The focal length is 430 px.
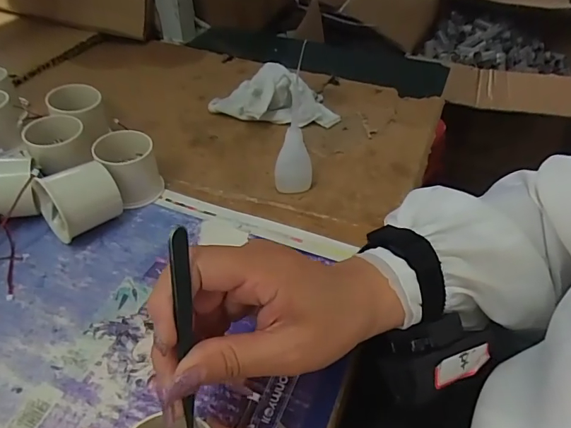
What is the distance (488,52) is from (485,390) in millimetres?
1486

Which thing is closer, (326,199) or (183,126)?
(326,199)

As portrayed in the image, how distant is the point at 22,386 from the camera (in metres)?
0.273

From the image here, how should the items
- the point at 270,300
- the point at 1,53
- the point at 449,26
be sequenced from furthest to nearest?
the point at 449,26, the point at 1,53, the point at 270,300

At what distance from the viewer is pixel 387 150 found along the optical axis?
0.477 m

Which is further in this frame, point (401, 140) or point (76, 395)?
point (401, 140)

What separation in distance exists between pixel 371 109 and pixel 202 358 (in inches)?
16.55

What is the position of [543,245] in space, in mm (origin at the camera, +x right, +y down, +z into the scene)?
(189, 23, 318)

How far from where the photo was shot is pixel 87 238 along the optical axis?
0.364 metres

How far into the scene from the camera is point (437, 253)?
0.281m

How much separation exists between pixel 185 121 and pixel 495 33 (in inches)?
58.28

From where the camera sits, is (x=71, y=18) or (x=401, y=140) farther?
(x=71, y=18)

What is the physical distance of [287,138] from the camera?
1.245ft

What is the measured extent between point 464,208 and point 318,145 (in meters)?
0.202

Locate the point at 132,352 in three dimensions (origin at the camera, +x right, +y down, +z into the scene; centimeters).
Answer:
(-10.3, 9.3, 29.2)

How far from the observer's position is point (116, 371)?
28.2 cm

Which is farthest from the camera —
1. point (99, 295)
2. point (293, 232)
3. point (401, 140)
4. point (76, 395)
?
point (401, 140)

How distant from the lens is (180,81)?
1.894 ft

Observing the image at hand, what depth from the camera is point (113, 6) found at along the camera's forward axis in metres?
0.636

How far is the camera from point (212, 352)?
0.643 ft

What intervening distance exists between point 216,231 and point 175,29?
440 millimetres

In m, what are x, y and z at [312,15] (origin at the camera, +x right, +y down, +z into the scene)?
(0.064, -0.464, 1.015)

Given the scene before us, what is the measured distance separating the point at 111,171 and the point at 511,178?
1.097 feet
